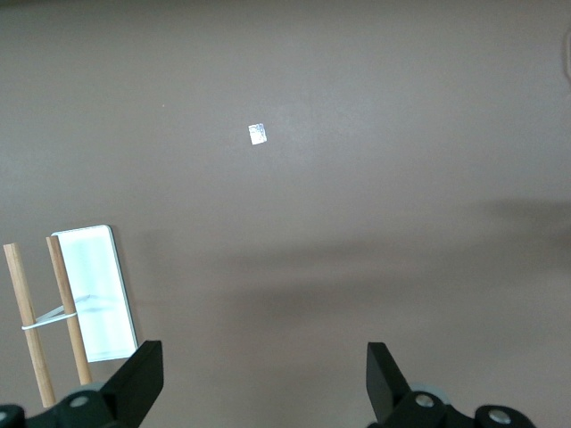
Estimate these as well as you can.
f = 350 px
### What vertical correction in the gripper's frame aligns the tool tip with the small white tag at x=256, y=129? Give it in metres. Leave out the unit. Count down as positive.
-0.17

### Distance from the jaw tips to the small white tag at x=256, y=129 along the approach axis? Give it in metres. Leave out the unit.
0.41

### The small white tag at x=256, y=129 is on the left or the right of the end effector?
left

